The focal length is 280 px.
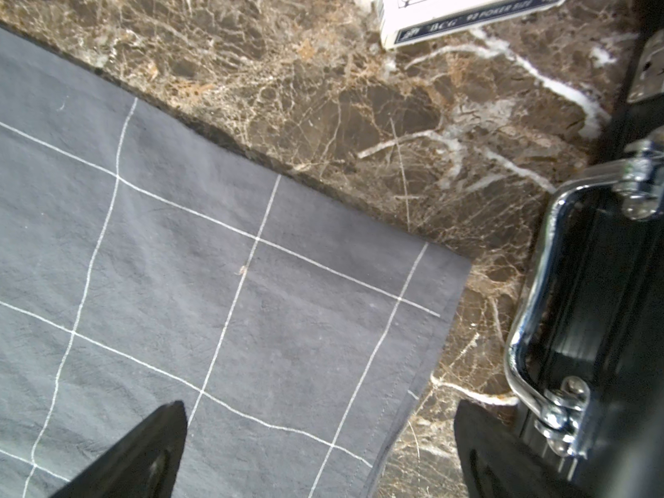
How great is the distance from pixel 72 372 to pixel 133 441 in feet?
0.536

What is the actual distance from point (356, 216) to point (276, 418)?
12.9 centimetres

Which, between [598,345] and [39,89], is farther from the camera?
[39,89]

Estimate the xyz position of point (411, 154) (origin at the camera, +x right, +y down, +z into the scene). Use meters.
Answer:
(0.044, -0.049, 0.159)

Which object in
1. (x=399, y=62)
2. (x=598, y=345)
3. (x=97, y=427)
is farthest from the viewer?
(x=97, y=427)

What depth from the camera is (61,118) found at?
0.524 feet

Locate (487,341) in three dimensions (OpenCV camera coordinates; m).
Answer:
(0.090, 0.050, 0.168)

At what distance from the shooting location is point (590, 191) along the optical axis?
0.150m

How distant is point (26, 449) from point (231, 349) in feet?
0.551

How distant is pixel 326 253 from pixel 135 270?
0.395 ft

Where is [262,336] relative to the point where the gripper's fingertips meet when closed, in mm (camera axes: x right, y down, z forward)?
(-39, -1, 76)

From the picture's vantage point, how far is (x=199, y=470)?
18.0 centimetres

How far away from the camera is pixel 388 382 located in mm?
171

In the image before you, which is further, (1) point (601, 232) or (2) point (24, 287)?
(2) point (24, 287)

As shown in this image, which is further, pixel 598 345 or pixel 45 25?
pixel 45 25

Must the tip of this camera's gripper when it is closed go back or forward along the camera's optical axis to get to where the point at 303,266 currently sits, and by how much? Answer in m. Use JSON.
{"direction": "forward", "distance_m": 0.071}

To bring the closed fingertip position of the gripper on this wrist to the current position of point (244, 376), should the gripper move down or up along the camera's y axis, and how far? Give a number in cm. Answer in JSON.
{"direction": "down", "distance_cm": 2.3}

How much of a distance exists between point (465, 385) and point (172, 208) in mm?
202

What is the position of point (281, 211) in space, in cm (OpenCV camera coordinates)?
(-3.0, -2.0, 16.3)

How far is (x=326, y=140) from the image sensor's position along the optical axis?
159 millimetres

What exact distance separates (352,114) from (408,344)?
0.420ft

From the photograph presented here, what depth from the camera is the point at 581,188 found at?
14.3 centimetres

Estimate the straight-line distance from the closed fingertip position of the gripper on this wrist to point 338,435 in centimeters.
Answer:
10.0

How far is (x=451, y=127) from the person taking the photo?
6.19 inches

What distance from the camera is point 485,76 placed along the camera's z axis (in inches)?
6.08

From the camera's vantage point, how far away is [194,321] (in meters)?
0.170

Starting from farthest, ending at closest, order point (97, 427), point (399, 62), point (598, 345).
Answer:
point (97, 427) > point (399, 62) > point (598, 345)
